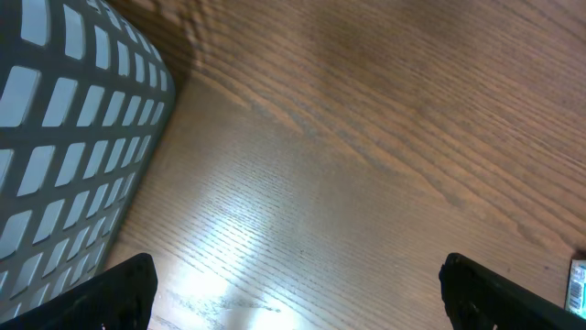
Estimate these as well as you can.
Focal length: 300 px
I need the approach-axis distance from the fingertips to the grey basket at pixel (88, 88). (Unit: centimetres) 8.4 centimeters.
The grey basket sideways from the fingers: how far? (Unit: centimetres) Left by 10.7 centimeters.
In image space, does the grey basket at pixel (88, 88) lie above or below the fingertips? Above.
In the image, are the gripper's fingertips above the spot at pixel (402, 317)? Yes.
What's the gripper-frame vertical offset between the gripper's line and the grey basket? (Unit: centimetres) Up by 4.1 centimeters.
